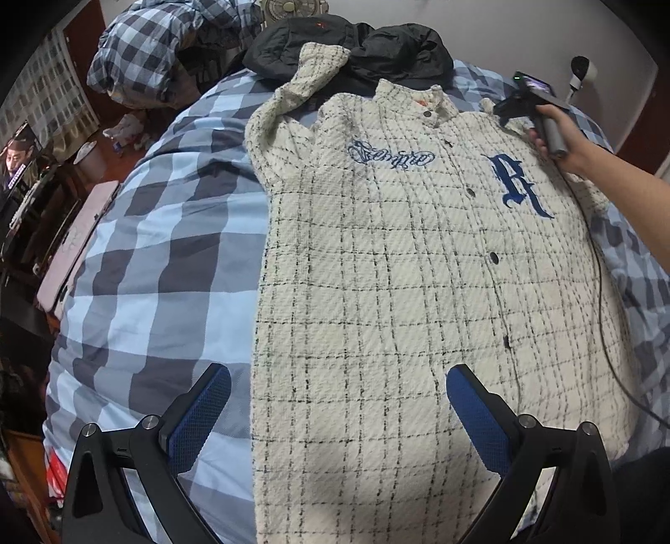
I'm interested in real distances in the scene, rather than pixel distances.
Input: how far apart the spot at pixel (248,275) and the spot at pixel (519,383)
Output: ~12.0 inches
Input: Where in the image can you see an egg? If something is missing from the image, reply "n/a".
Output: n/a
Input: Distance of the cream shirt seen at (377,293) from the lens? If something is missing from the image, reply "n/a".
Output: ~9.5 inches
